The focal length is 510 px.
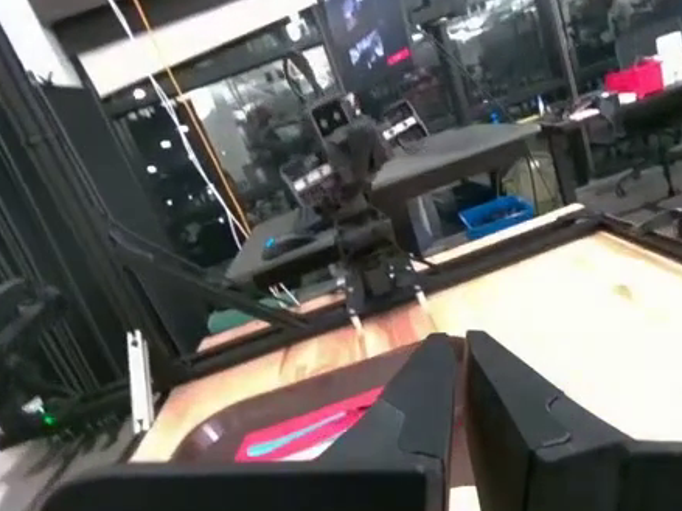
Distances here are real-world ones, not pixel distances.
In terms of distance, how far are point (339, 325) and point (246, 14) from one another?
2776mm

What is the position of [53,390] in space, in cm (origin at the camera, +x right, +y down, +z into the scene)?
(-48.1, 23.0, 90.7)

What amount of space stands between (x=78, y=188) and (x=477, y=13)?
3340 millimetres

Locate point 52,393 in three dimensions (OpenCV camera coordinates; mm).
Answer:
(-482, 234, 903)

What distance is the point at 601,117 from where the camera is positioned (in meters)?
2.167

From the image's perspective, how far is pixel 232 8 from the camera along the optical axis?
3.044 meters

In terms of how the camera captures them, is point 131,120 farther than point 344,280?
Yes

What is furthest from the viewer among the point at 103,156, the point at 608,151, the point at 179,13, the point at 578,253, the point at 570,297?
the point at 608,151

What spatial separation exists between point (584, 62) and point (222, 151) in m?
2.642

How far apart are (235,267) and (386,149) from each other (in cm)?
72.1

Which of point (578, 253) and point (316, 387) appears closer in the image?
point (316, 387)

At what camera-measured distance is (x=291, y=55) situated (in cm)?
326.4

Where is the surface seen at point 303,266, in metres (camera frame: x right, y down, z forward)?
(-0.078, 0.025, 1.136)

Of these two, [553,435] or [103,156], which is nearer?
[553,435]

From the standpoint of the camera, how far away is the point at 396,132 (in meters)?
0.614

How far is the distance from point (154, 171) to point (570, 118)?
8.244ft

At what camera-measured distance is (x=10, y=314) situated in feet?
3.055

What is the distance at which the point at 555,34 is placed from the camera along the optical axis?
11.264ft

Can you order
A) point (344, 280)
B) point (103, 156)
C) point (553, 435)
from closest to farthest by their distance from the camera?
1. point (553, 435)
2. point (344, 280)
3. point (103, 156)

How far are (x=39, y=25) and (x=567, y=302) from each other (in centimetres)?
321.0

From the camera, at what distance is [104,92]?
3125mm

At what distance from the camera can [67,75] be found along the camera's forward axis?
2981 mm

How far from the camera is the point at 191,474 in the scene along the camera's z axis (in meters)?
0.035
